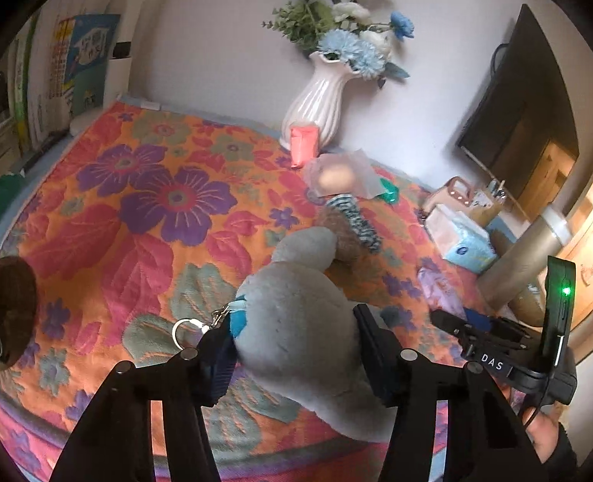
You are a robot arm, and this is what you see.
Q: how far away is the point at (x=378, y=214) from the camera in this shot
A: about 32.3 centimetres
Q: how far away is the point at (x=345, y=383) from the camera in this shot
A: about 8.3 centimetres
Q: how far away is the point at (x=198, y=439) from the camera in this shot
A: about 3.8 centimetres
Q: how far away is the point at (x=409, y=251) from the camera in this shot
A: about 28.7 centimetres
